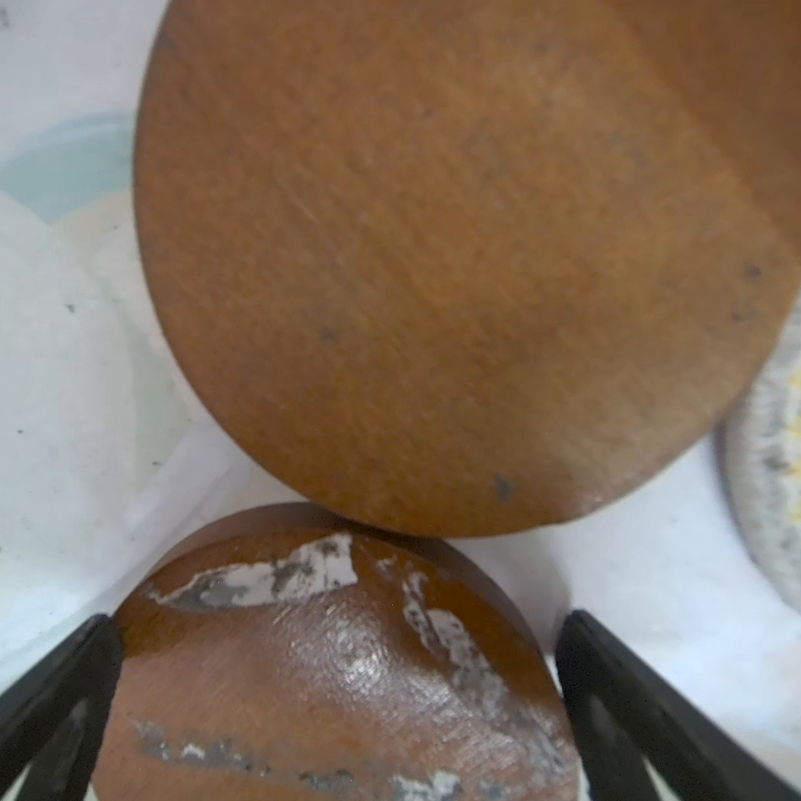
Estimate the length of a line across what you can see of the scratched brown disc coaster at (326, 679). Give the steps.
Physical size ≈ 8.5 cm
Opposite edges: (123, 652), (539, 652)
Size in pixels = 539 − 123 = 416 px
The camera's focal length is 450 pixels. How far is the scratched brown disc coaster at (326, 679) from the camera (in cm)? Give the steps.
Distance from the camera = focal length × physical size ÷ size in pixels = 450 × 8.5 ÷ 416 = 9.2 cm
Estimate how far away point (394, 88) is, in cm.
7.0
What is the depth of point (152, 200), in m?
0.08
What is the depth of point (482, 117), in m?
0.07
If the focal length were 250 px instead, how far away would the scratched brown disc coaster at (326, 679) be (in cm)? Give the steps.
Distance from the camera = focal length × physical size ÷ size in pixels = 250 × 8.5 ÷ 416 = 5.1 cm
